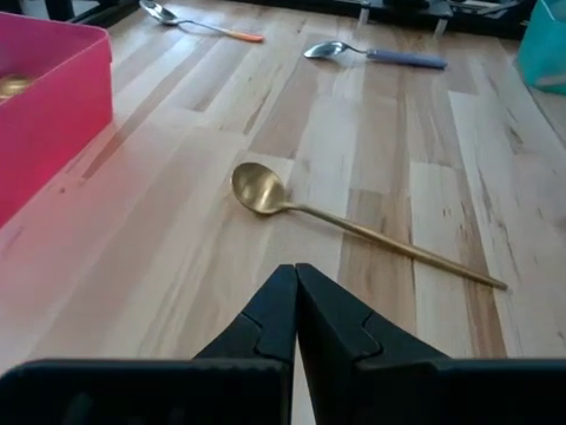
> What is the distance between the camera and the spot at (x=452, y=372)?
about 3.6 centimetres
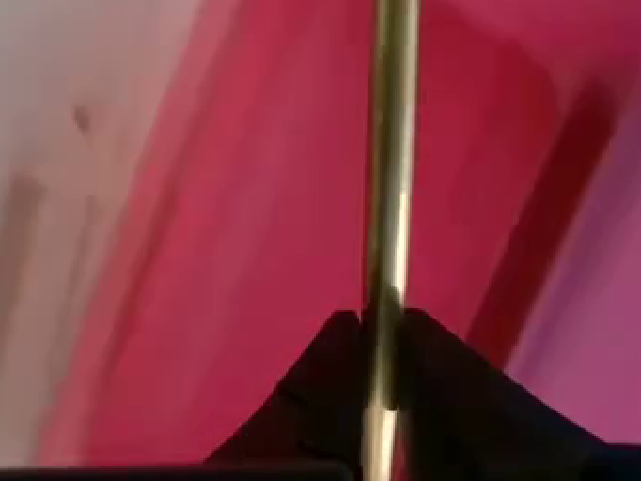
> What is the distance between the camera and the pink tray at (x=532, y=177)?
about 18.5 centimetres
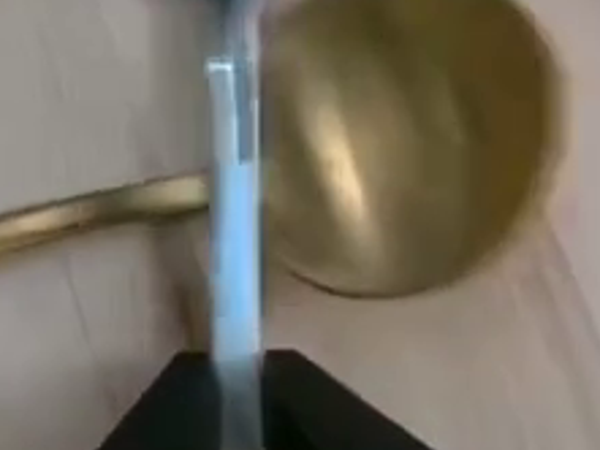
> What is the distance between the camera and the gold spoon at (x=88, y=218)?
about 10.6 centimetres
